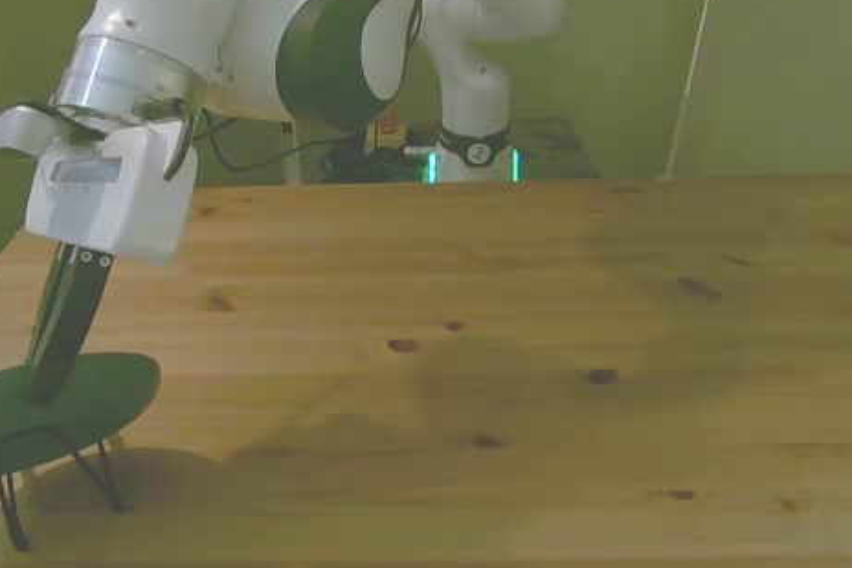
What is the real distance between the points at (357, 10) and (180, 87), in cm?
12.6
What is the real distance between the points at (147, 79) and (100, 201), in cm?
8.0
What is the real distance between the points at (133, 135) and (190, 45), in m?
0.085
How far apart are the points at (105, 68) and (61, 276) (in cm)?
13.0
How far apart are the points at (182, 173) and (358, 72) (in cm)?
14.3
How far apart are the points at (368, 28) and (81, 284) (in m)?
0.243
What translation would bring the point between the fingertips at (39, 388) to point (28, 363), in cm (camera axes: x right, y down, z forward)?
-0.5, -1.7, -0.3
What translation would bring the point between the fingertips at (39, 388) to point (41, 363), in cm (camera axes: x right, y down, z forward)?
0.7, -1.8, -1.3
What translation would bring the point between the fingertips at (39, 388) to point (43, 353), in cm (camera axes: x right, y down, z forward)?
0.9, -2.4, -1.4
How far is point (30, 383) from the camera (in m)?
0.433
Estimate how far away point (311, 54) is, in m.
0.462
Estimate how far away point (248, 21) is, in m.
0.493
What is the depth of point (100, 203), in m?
0.403
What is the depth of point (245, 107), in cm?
52.1
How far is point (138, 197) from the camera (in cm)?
37.4
